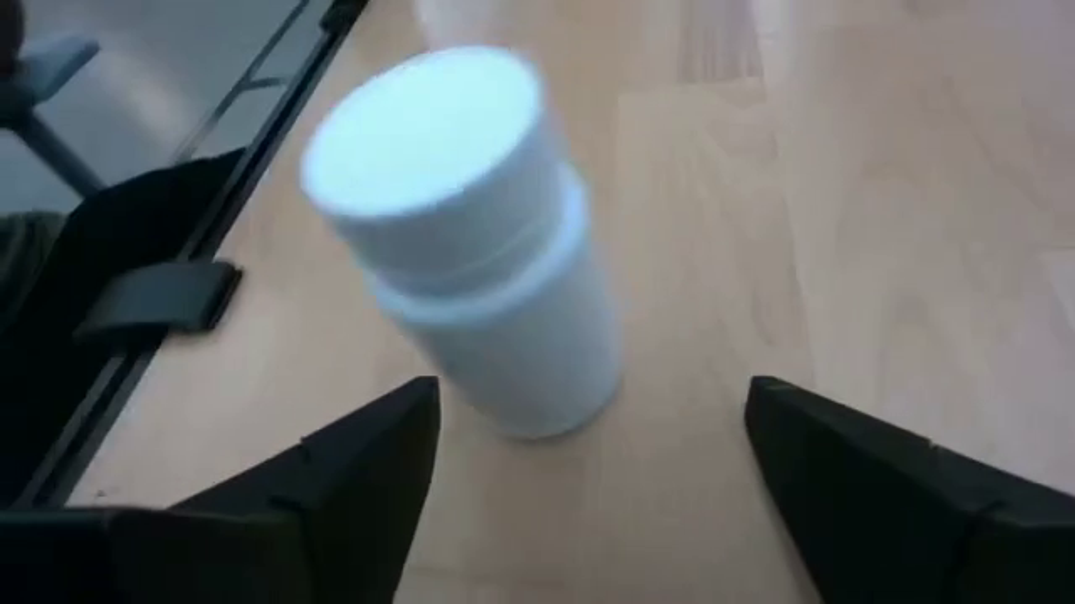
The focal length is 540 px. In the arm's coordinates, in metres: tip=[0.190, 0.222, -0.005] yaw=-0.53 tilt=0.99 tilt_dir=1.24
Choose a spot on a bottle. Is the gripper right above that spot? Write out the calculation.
Bottle: at (442, 183)
Spot straight below the gripper: (592, 397)
Gap right in the picture ≈ -0.006 m
Gap up in the picture ≈ 0.002 m
Picture right, in the arm's axes = (cos(yaw), sin(yaw)) = (cos(-0.53), sin(-0.53)) = (0.863, -0.506)
Picture up, in the arm's axes = (-sin(yaw), cos(yaw)) = (0.506, 0.863)
Move = gap right · picture right + gap up · picture up = -0.006 · (0.863, -0.506) + 0.002 · (0.506, 0.863) = (-0.004, 0.005) m
Goal = tip + move = (0.190, 0.222) + (-0.004, 0.005) = (0.186, 0.227) m
Distance to move = √((-0.004)² + 0.005²) = 0.006 m
Lined up (within 0.02 m)? 0.006 < 0.02, so yes
